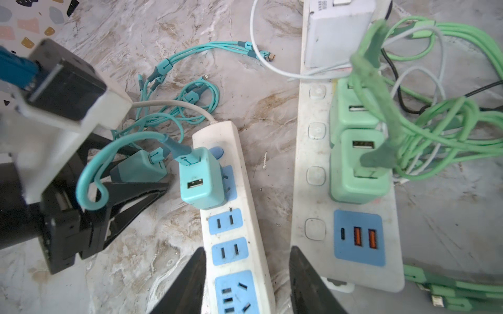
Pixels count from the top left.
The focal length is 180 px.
how far left or right do the fingers have to go to be in line with the white charger seen at x=337, y=32
right: 3.0 in
how far left or right do the fingers have to go to be in line with the larger white power strip seen at x=313, y=190
right: 2.2 in
how far left or right do the fingers have to go to be in line with the small white power strip seen at x=231, y=271
left: 0.6 in
